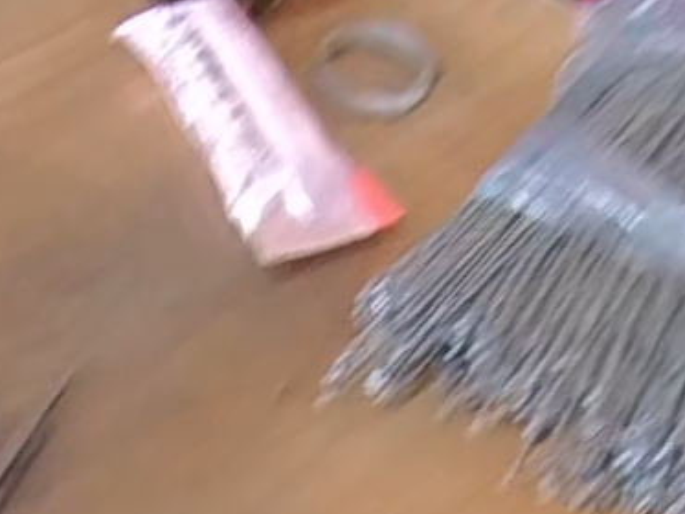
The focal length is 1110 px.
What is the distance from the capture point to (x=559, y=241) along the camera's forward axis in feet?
1.18

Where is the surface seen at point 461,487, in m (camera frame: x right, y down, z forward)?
(0.034, 0.066, 0.322)

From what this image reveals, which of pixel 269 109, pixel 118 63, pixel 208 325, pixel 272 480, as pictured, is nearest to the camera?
pixel 272 480

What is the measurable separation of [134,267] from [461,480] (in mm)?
126

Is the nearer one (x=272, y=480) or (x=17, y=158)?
(x=272, y=480)

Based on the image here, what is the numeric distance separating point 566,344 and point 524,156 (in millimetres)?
71

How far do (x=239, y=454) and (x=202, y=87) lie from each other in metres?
0.14

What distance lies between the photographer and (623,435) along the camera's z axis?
0.33 meters

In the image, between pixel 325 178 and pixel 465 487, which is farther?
pixel 325 178

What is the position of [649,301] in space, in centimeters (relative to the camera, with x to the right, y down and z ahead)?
(9.6, 1.4, 35.6)

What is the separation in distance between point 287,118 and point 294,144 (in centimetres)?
1.1

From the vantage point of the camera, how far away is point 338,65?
1.436 ft

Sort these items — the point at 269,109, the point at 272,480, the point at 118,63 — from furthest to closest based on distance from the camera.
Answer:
the point at 118,63, the point at 269,109, the point at 272,480

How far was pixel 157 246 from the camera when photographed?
0.37 metres

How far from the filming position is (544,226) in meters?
0.36

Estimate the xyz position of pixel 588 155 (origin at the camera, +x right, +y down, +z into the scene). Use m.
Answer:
(0.082, -0.034, 0.376)

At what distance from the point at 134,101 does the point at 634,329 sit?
0.20 metres

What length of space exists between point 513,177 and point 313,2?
0.14 metres

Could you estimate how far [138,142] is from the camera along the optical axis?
0.41m

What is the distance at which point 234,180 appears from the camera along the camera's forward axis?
1.237 feet

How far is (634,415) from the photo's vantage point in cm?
33.7

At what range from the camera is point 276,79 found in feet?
1.29

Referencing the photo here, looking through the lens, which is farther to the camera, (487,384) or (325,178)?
(325,178)
